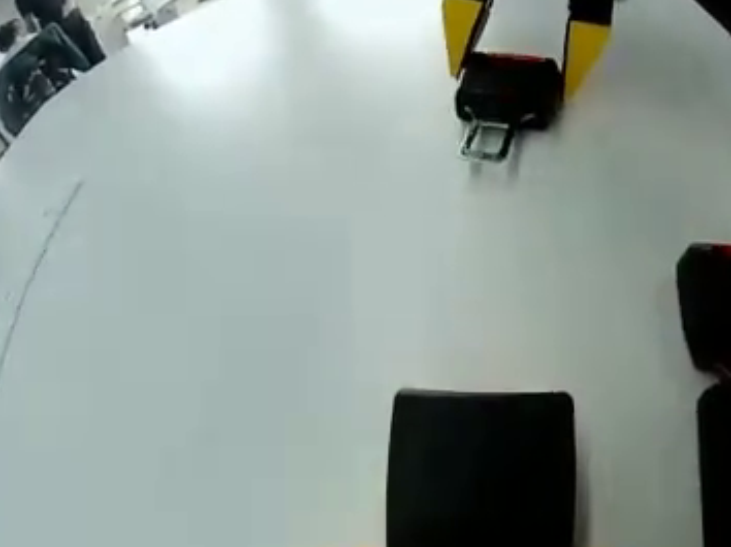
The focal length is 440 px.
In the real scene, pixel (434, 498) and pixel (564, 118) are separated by 195 millimetres, point to point.
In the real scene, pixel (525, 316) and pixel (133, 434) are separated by 174 millimetres, point to point.
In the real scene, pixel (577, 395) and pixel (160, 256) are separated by 213 millimetres, point to point.
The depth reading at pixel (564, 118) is 203 millimetres.
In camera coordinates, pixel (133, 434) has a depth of 168 millimetres.
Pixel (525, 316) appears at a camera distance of 147 millimetres.
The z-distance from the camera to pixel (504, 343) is 144 millimetres.
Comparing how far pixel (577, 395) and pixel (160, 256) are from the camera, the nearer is pixel (577, 395).
